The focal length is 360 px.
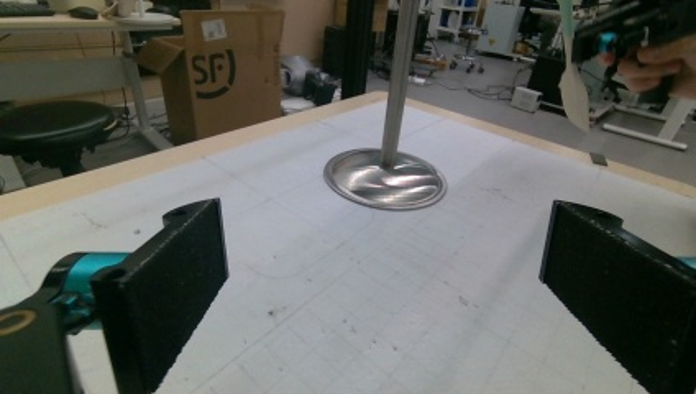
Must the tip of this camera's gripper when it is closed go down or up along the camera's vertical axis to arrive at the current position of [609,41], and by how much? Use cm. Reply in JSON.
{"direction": "up", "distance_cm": 16.1}

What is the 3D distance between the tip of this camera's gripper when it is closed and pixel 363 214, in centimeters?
26.4

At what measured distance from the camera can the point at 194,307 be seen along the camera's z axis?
0.080 m

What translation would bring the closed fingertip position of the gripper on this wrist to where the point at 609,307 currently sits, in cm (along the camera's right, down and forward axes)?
(4.7, 1.6, -3.7)

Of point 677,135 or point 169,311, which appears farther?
point 677,135

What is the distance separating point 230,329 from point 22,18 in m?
1.545

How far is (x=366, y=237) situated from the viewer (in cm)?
34.4

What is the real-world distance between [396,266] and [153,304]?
0.856 feet

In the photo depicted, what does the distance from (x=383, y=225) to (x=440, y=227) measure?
0.197ft

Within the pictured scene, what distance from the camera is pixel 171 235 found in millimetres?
73

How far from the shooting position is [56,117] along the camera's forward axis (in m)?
1.007

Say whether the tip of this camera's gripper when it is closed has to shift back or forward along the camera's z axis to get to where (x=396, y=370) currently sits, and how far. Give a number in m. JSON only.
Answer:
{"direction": "forward", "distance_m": 0.112}

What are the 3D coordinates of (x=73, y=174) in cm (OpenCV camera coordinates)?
(-80.9, -6.6, 103.9)

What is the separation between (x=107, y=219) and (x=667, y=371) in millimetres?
391

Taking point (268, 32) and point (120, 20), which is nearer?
point (120, 20)

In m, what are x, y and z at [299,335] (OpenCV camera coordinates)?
(-0.033, 0.094, 0.241)

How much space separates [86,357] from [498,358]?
10.29 inches

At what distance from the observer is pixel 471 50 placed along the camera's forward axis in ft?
13.921

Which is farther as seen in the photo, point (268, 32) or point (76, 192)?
point (268, 32)

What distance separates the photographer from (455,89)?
3.509 metres

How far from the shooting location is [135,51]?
170.3cm

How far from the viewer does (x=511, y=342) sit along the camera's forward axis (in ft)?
0.826

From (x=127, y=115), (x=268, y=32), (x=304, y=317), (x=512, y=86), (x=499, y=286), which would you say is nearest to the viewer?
(x=304, y=317)

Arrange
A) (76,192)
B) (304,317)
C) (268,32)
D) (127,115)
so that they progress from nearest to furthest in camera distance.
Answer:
(304,317) → (76,192) → (268,32) → (127,115)

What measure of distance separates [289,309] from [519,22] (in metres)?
4.596

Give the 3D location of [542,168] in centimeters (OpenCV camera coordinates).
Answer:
(28.9, -4.3, 52.8)

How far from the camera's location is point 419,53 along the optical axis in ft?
12.835
